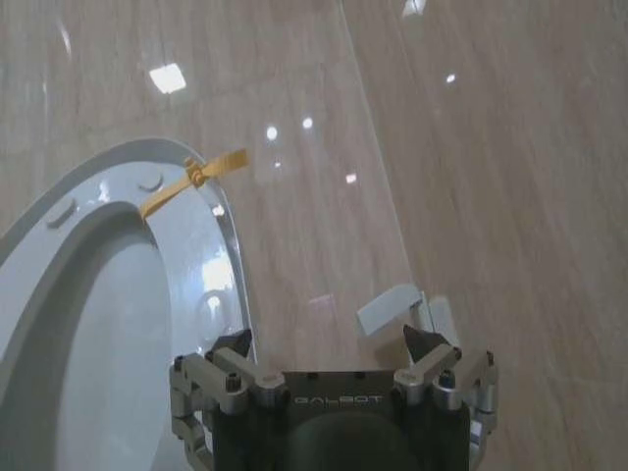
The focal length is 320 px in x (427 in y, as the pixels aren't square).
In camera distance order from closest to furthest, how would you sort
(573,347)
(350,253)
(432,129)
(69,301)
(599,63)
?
(599,63)
(573,347)
(69,301)
(432,129)
(350,253)

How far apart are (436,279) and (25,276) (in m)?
0.568

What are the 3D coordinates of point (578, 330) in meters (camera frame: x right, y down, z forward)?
(0.232, 0.061, 0.283)

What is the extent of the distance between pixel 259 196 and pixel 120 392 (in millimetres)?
414

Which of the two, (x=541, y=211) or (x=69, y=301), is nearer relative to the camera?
(x=541, y=211)

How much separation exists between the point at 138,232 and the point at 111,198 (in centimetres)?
4.3

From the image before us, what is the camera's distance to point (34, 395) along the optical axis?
1.107 feet

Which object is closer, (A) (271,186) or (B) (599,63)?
(B) (599,63)

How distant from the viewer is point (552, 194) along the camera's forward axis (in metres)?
0.284

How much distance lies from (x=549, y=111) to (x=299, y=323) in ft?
1.593

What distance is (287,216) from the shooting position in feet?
2.282

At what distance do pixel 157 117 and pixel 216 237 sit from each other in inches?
20.37

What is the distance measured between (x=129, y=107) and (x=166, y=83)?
0.094 m

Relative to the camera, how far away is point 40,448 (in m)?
0.333

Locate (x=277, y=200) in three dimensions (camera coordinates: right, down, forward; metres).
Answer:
(-0.087, -0.064, 0.703)

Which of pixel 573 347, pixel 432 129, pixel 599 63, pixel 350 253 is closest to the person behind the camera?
pixel 599 63

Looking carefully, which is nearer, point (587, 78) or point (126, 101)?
point (587, 78)

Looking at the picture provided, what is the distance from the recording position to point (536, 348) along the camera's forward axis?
13.38 inches

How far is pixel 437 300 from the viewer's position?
527 millimetres

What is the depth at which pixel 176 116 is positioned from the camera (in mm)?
743

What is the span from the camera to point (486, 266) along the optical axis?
40.4 centimetres

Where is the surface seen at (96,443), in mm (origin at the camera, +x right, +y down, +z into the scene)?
(-237, 164, 342)

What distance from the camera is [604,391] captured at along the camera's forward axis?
10.56 inches
